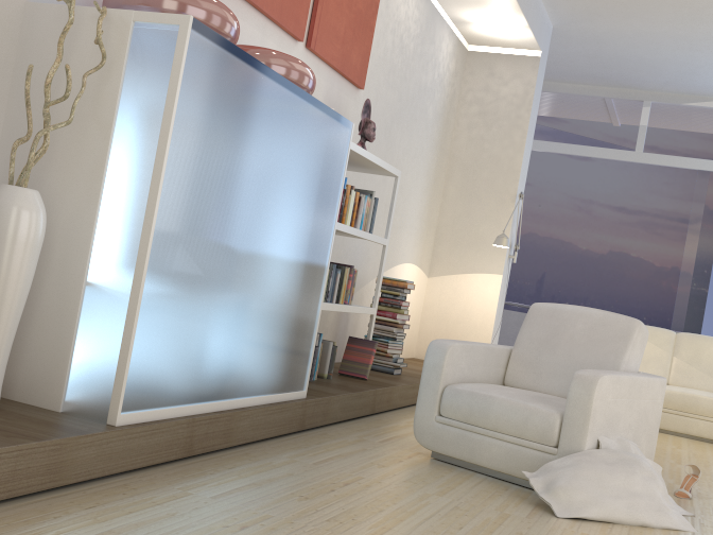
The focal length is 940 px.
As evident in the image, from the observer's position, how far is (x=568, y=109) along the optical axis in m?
12.3

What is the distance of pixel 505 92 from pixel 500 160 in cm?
66

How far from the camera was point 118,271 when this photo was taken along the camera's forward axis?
3170mm

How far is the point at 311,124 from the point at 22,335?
5.28ft

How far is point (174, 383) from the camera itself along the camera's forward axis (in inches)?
136

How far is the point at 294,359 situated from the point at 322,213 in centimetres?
71

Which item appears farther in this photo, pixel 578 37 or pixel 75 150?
pixel 578 37

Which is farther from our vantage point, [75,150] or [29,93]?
[75,150]

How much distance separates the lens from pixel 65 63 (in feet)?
10.8

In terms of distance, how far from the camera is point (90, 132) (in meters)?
3.24

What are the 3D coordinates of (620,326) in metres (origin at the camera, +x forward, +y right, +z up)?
(4.73, 1.32, -0.30)

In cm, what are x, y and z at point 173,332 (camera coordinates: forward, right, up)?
(338, -66, -23)

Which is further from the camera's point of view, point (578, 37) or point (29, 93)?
point (578, 37)

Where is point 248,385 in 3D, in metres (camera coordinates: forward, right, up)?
(4.05, -0.46, -0.51)

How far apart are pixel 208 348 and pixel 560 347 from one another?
2.00 meters

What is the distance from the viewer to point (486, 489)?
403 centimetres

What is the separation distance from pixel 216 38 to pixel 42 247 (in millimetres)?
953

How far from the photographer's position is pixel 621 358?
463 cm

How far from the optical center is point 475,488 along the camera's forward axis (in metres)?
4.01

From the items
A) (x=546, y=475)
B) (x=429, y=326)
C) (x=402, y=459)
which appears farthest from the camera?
(x=429, y=326)

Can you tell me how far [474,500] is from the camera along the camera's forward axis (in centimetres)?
377

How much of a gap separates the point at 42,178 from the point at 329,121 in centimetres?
153

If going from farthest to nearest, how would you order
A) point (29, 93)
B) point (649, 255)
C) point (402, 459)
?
point (649, 255)
point (402, 459)
point (29, 93)
